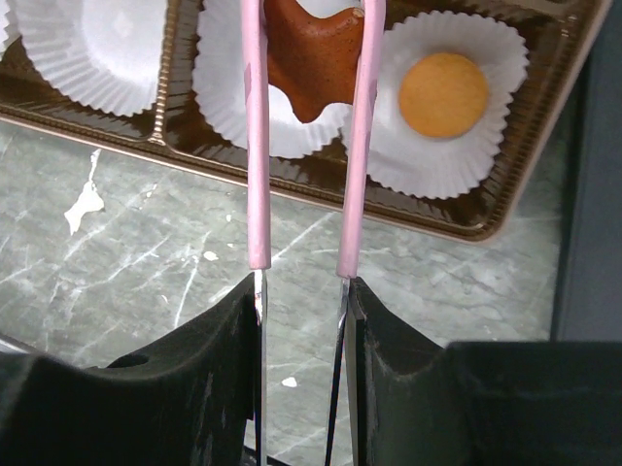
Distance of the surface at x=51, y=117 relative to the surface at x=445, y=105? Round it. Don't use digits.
Nineteen centimetres.

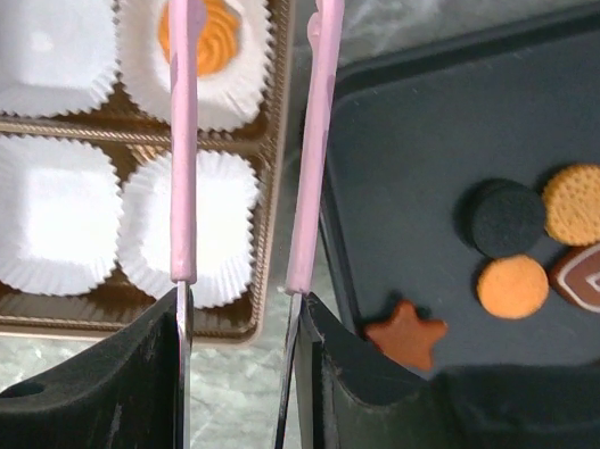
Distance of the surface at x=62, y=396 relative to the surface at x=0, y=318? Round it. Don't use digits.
Twenty centimetres.

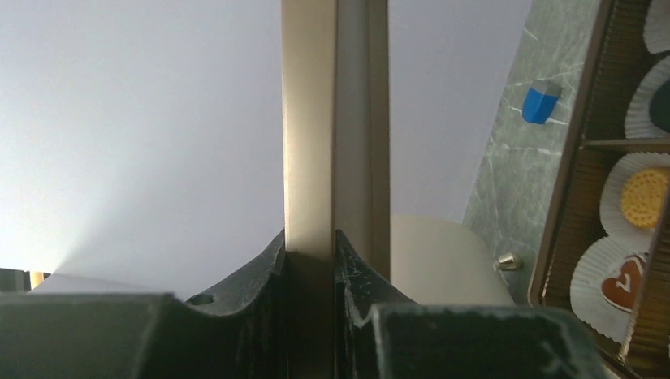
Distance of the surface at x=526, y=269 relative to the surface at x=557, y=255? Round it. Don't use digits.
Thirteen centimetres.

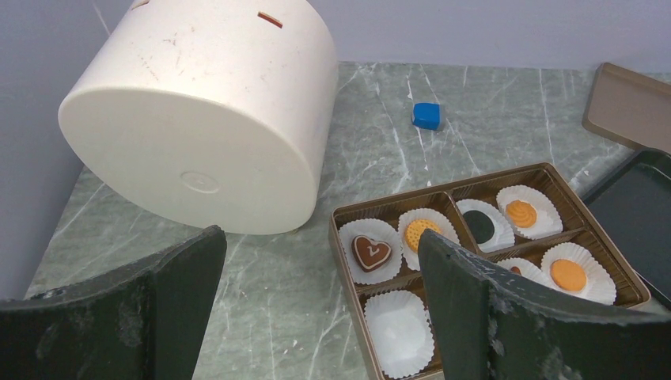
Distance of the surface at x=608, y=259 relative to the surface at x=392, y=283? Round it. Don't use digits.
Twenty-seven centimetres.

